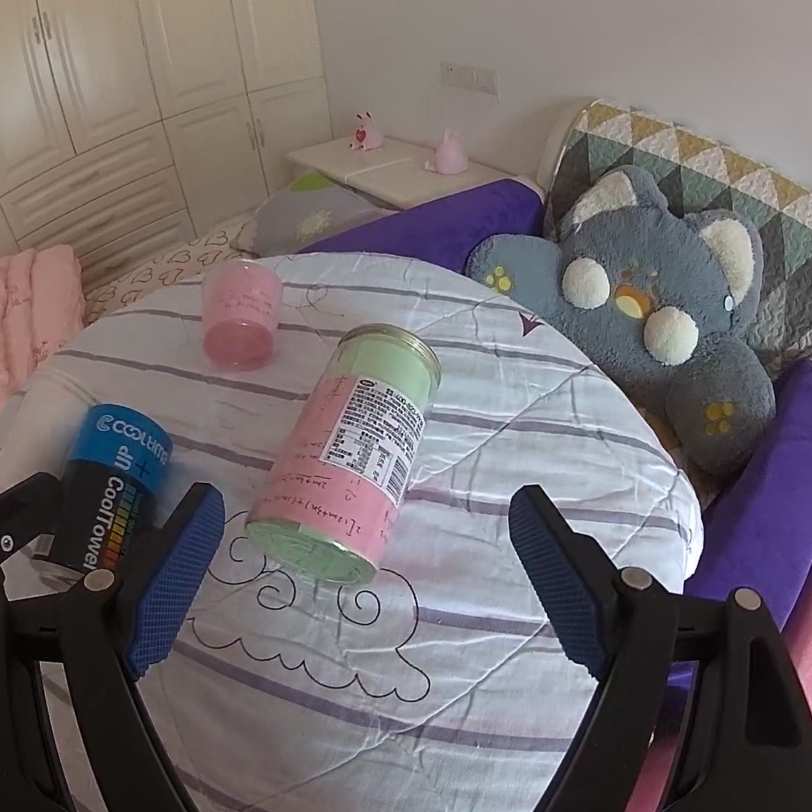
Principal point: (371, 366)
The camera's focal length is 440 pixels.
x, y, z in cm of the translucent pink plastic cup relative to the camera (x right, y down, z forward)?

(-9.2, -6.2, 31.2)

